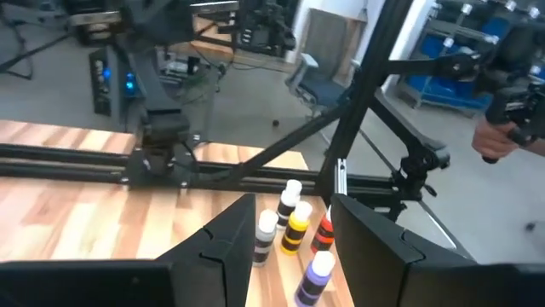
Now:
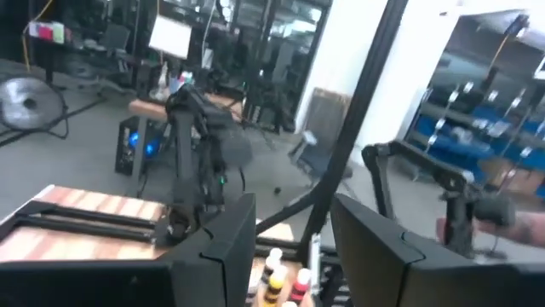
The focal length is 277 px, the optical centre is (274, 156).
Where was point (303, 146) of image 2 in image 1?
[303, 71]
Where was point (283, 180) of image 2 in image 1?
[280, 111]
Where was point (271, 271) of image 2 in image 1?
[290, 208]
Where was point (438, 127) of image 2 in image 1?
[447, 45]
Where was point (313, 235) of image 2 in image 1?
[339, 160]
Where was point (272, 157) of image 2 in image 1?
[267, 86]
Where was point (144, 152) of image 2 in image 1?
[121, 87]
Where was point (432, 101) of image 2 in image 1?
[440, 17]
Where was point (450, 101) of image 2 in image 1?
[464, 13]
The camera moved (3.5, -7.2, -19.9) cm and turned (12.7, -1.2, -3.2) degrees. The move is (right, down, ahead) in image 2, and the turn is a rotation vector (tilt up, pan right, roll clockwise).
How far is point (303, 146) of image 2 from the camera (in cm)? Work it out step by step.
In image 1: (303, 71)
Lens distortion: small
Corrected for the turn = (303, 71) rotated by (-12.7, 1.2, 3.2) degrees = (310, 137)
Shift in y = 137 - 146 = -9 px, too small to triangulate
Depth by eye ≈ 237.5 cm
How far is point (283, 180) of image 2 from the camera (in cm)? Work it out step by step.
In image 1: (280, 111)
Lens distortion: small
Corrected for the turn = (280, 111) rotated by (-12.7, 1.2, 3.2) degrees = (286, 173)
Shift in y = 173 - 180 = -7 px, too small to triangulate
Depth by eye ≈ 314.1 cm
